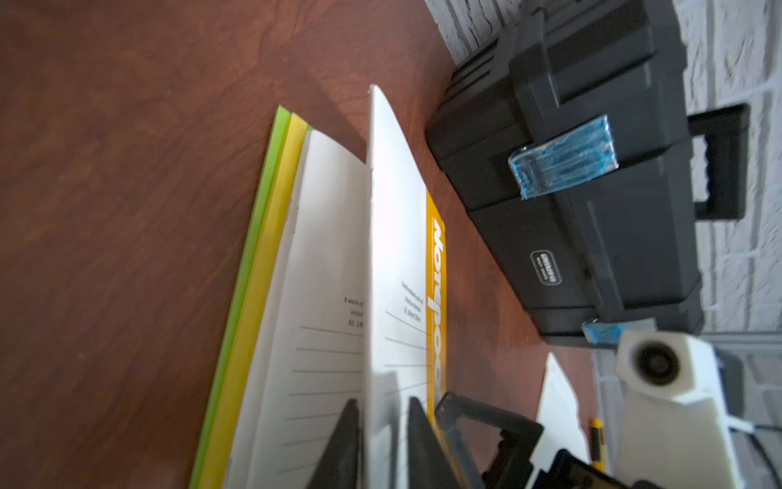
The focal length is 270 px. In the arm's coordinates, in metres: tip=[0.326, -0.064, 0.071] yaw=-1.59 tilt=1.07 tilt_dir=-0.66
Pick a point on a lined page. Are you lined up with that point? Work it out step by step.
Lined page: pixel (316, 362)
Going straight down, the gripper lands at: (380, 406)
Gap right in the image ~ -0.001 m
Gap up in the image ~ 0.013 m
Image right, in the arm's axes = (cos(yaw), sin(yaw)) = (cos(-1.59), sin(-1.59)) = (-0.019, -1.000)
Image up, in the arm's axes = (-sin(yaw), cos(yaw)) = (1.000, -0.019)
Move = gap right * image right + gap up * image up = -0.001 * (-0.019, -1.000) + 0.013 * (1.000, -0.019) = (0.013, 0.001) m
New position = tip + move = (0.326, -0.064) + (0.013, 0.001) = (0.339, -0.063) m
Distance to move = sqrt(0.013**2 + 0.001**2) = 0.013 m
Lined up (within 0.02 m)? 0.013 < 0.02, so yes
